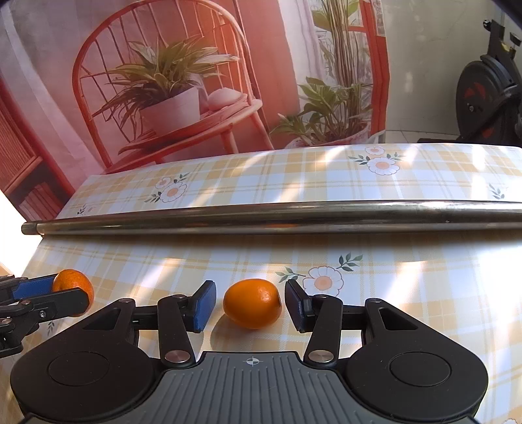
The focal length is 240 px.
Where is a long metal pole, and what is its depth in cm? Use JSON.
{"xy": [358, 215], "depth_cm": 18.0}
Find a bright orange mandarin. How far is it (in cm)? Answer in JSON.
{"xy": [251, 302], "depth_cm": 15.2}
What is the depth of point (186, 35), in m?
0.38
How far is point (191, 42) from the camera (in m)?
0.40
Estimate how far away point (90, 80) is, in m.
0.36
